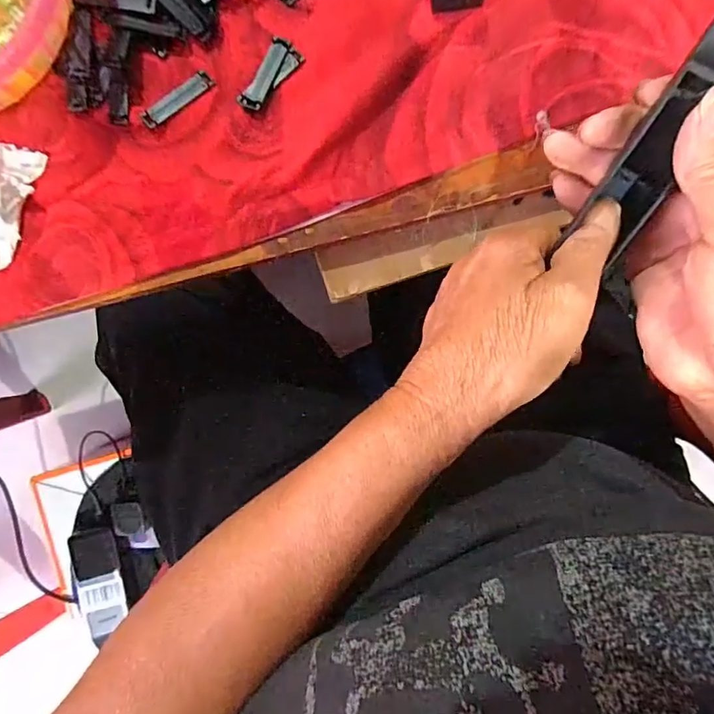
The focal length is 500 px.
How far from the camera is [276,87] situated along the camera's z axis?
289mm

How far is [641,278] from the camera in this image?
0.233 m

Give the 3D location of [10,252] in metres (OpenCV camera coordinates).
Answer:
(-0.195, -0.059, 0.280)

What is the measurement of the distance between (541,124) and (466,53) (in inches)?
2.43

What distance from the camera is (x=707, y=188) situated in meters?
0.187

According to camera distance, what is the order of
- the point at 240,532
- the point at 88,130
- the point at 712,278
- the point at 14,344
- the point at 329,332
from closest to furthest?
the point at 712,278 → the point at 240,532 → the point at 88,130 → the point at 329,332 → the point at 14,344

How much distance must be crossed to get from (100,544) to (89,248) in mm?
468

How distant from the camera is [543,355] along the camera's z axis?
197 mm

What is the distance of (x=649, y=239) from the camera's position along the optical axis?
233 mm

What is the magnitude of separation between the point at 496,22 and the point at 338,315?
25.8 centimetres

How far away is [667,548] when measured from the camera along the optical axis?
0.191 meters

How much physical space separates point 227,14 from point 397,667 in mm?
338

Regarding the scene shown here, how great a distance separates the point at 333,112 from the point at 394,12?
2.71 inches

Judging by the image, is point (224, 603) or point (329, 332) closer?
point (224, 603)

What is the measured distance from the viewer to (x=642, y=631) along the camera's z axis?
164mm

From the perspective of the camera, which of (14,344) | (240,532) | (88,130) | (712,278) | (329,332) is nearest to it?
(712,278)

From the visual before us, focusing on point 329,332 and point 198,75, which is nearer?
point 198,75

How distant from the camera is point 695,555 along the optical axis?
0.610ft

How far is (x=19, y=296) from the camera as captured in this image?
28.2 cm

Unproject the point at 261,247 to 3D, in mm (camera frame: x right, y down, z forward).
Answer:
(-57, -65, 296)

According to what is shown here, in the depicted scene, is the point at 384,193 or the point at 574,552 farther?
the point at 384,193

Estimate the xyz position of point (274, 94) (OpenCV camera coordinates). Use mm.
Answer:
(-48, -153, 289)

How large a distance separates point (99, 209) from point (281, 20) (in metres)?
0.153
